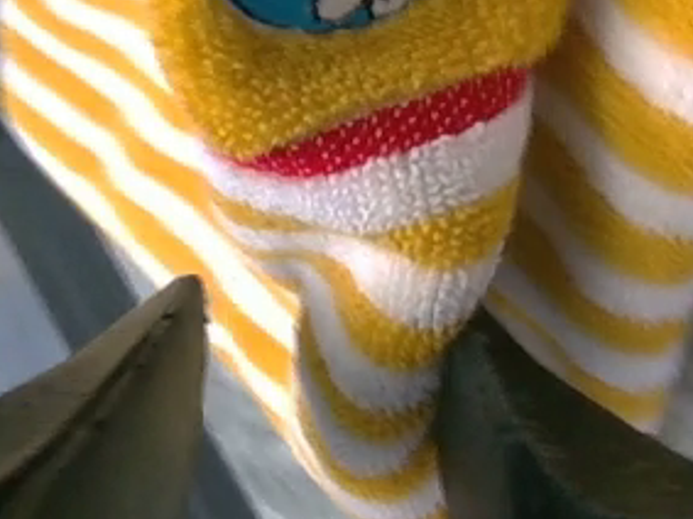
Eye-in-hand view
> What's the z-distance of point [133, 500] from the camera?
roughly 106 millimeters
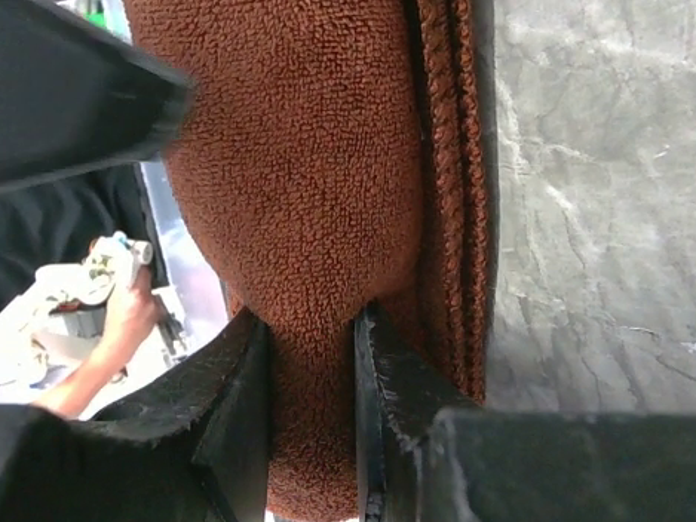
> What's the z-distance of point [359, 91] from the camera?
roughly 109 millimeters
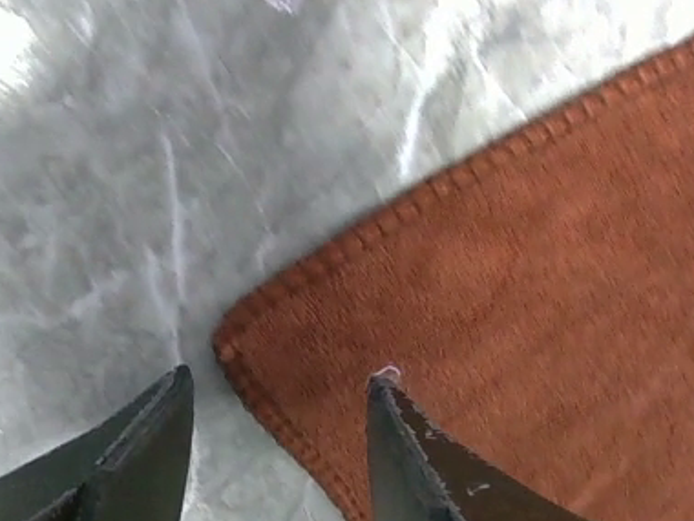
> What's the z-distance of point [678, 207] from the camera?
roughly 172 millimeters
